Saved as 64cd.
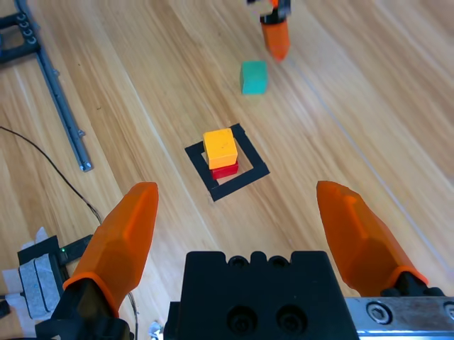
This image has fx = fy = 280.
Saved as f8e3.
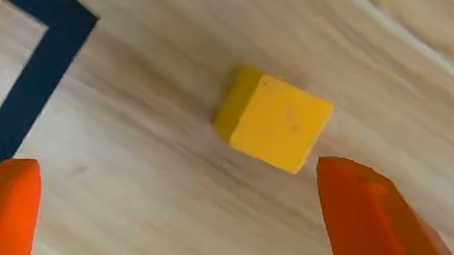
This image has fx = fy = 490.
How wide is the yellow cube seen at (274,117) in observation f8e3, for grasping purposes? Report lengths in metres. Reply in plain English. Close to 0.053 m.
